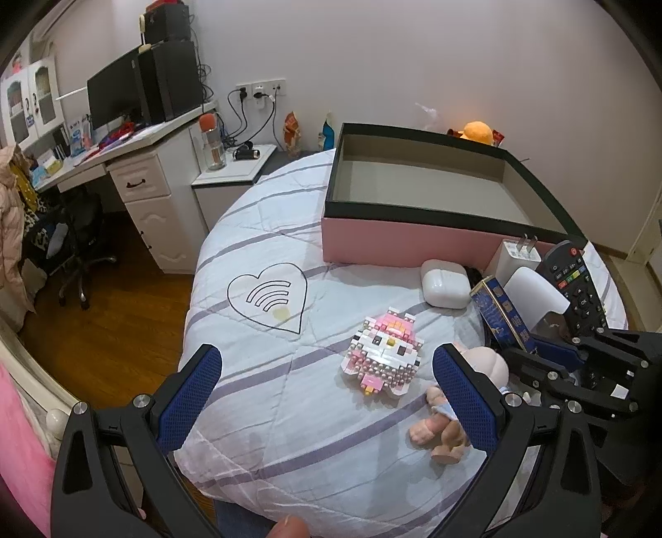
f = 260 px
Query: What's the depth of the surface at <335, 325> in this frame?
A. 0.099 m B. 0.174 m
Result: B
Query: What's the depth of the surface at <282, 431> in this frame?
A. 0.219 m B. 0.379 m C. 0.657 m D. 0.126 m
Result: D
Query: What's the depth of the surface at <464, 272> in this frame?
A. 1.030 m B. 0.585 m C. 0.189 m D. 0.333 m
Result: C
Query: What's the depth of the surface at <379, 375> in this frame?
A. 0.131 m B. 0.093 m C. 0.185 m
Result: A
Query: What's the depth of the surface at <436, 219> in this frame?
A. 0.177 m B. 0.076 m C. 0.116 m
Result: A
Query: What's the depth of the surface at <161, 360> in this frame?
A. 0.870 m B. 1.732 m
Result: A
